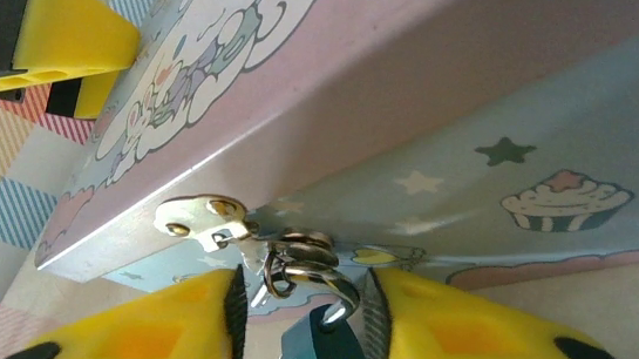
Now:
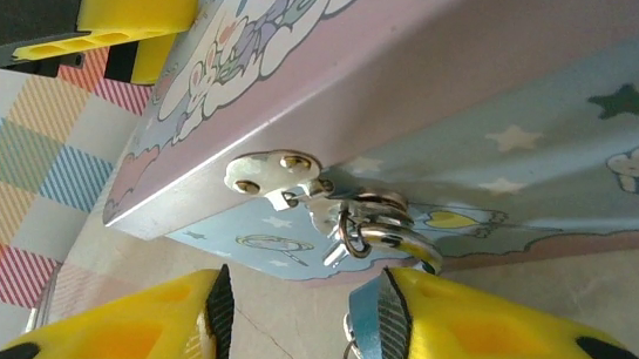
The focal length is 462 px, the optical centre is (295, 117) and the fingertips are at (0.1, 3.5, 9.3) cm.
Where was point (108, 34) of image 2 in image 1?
[45, 72]
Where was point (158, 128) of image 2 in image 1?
[95, 167]
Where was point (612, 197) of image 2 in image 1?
[512, 234]
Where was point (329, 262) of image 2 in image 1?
[256, 303]
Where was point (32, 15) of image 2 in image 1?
out of view
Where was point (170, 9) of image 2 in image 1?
[110, 48]
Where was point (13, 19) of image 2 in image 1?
out of view
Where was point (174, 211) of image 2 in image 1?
[107, 253]
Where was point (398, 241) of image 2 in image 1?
[320, 279]
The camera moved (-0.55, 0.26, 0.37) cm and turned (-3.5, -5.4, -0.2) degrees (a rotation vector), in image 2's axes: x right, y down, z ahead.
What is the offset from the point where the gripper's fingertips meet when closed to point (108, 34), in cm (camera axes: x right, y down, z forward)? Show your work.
In image 1: (45, 72)
Lens distortion: small
Without the rotation = (45, 72) rotated by (3.5, 5.4, 0.2) degrees = (97, 45)
Shift in x = 97 − 108 = -11 px
Pixels from centre = 97 − 295 = -198 px
Depth = (focal length × move right − pixels from centre × move ahead) / shift = (462 × (-0.55) − (-198) × 0.37) / (-11) = (-254.1 − (-73.26)) / (-11) = -180.84 / (-11) = 16.4 cm
Right of the camera = (x − centre x) × depth / focal length = (108 − 295) × 16.4 / 462 = -6.6 cm
Down from the camera = (y − centre y) × depth / focal length = (34 − 117) × 16.4 / 462 = -2.9 cm
Offset = (right, down, depth) − fingertips = (-6.6, -2.9, 16.4) − (0.1, 3.5, 9.3) = (-6.7, -6.4, 7.1) cm
Would closing now pinch that exact spot? no
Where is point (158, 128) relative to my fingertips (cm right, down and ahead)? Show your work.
In image 1: (95, 167)
Lens distortion: small, but the point shifts too little to triangulate reliably
Estimated depth ≈ 13.3 cm
Right of the camera = (x − centre x) × depth / focal length = (158 − 295) × 13.3 / 462 = -3.9 cm
Down from the camera = (y − centre y) × depth / focal length = (128 − 117) × 13.3 / 462 = 0.3 cm
Offset = (right, down, depth) − fingertips = (-3.9, 0.3, 13.3) − (0.1, 3.5, 9.3) = (-4.0, -3.2, 4.0) cm
Would closing now pinch that exact spot? no
